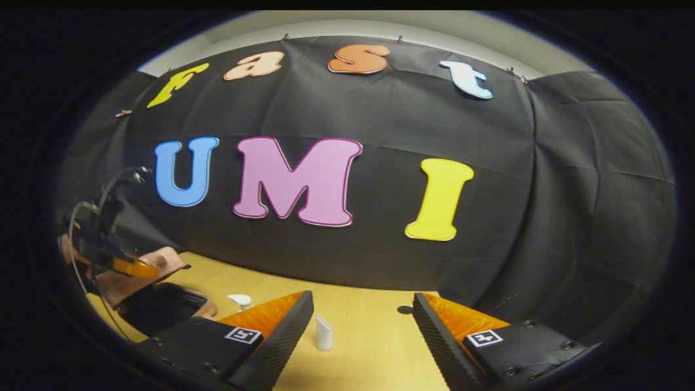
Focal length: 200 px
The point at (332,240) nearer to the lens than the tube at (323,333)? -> nope
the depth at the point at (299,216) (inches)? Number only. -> 23.2
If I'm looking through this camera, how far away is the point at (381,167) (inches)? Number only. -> 21.7
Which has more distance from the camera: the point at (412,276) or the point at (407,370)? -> point at (412,276)
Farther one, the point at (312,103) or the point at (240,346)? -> point at (312,103)
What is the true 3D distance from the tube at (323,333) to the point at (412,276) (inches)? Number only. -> 15.8
